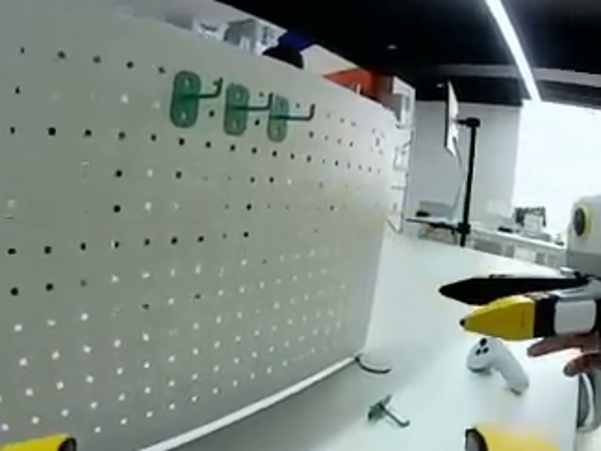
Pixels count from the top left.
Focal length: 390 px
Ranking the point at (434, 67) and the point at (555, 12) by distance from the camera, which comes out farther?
The point at (434, 67).
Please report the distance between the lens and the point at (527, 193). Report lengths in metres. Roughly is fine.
About 4.9 m.
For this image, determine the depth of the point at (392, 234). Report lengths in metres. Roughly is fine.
About 2.1 m.
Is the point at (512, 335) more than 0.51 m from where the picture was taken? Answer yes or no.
No.
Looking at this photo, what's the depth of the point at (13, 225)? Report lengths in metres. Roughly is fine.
About 0.2 m.
